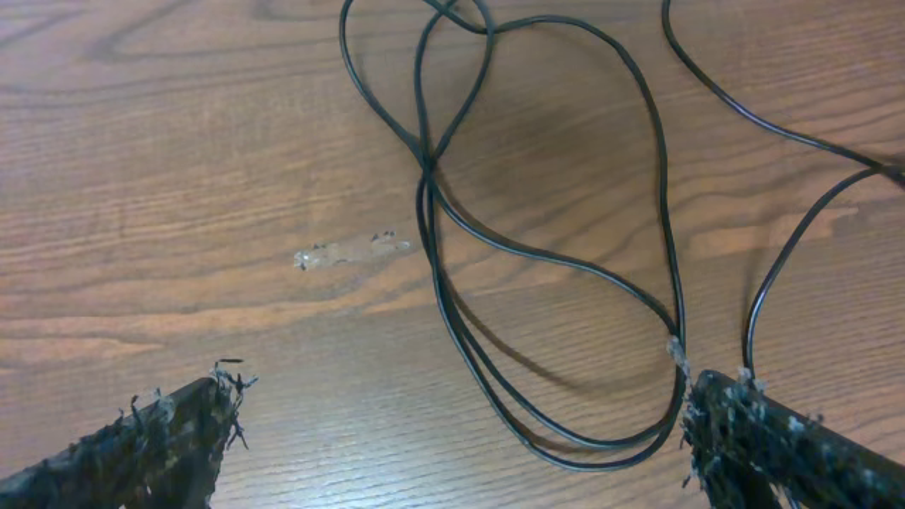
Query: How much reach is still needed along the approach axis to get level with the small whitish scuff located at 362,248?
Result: Roughly 8.8 in.
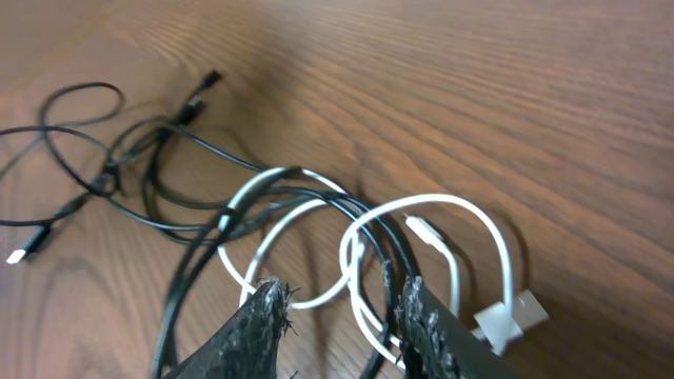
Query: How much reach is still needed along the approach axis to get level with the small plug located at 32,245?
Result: Roughly 7.7 in.
